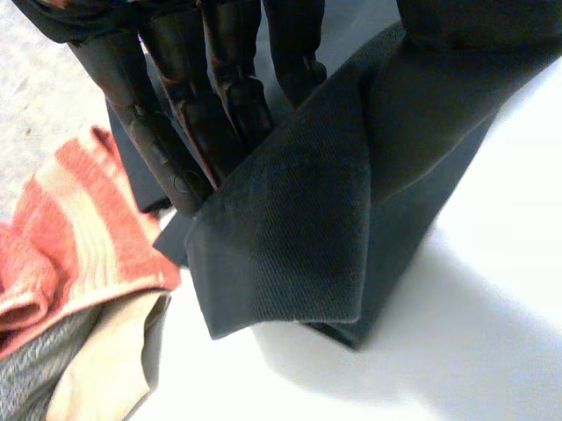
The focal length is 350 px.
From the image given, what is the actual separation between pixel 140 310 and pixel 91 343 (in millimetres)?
39

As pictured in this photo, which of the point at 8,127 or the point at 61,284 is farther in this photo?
the point at 8,127

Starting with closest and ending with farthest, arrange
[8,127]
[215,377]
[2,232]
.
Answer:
[215,377], [2,232], [8,127]

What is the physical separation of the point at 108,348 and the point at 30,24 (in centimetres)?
53.1

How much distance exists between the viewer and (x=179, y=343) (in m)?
0.21

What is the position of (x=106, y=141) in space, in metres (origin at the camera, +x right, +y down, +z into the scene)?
(-0.190, -0.078, 0.373)

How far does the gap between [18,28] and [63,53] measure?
5.8 centimetres

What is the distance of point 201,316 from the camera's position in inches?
8.40

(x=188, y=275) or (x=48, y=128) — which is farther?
(x=48, y=128)

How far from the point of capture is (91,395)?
20.3 centimetres

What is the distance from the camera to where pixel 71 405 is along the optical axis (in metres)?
0.20

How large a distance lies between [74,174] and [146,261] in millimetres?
155

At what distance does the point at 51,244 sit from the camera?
1.040ft

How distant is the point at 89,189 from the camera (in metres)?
0.34

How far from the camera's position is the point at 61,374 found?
22.3 centimetres

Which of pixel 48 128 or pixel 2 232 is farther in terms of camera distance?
pixel 48 128

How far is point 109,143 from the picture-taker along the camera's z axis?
1.227 ft

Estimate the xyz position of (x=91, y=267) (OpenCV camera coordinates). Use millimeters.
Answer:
(-147, 42, 265)

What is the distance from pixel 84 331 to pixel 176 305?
2.71 inches

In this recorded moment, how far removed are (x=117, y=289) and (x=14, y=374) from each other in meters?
0.07

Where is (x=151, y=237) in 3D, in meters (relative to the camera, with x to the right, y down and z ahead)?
(-0.111, 0.020, 0.294)

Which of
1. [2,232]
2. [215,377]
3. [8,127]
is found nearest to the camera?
[215,377]

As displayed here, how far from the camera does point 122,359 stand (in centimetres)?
21.0
